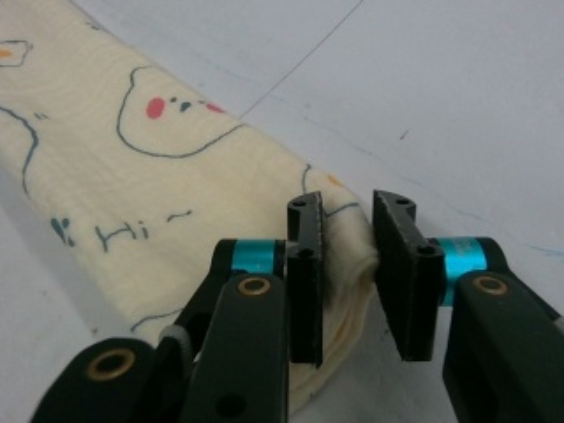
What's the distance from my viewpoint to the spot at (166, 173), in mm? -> roughly 116 mm
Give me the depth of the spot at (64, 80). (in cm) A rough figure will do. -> roughly 16 cm
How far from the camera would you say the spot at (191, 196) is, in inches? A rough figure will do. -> roughly 4 in
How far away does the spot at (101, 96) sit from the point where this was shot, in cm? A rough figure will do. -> roughly 15 cm
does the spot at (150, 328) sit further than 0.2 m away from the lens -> no
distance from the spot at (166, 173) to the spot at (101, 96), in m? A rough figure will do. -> roughly 0.06 m
